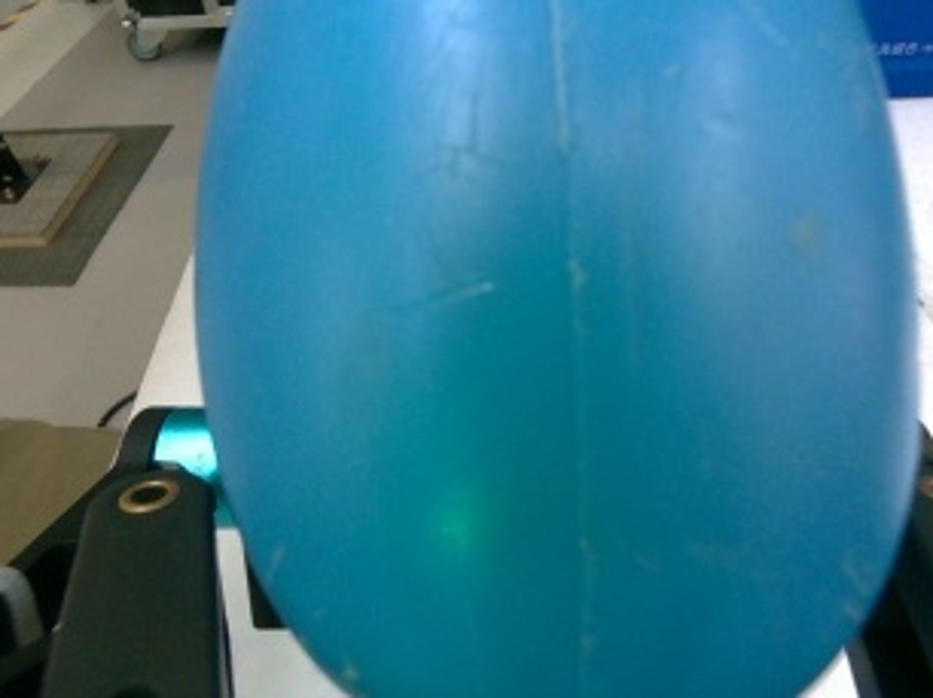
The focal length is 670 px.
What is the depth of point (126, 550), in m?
0.068
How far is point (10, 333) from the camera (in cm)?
112.8
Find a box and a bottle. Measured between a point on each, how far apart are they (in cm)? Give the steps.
Box: pixel (931, 4), depth ≈ 31.6 cm
Bottle: pixel (559, 297), depth ≈ 5.2 cm
Gap in the image plane ≈ 27.6 cm
Depth gap = 31.6 − 5.2 = 26.4 cm
Total distance = √(gap in the image plane² + depth gap²) = √(27.6² + 26.4²) = 38.2 cm
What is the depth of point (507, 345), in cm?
5.2
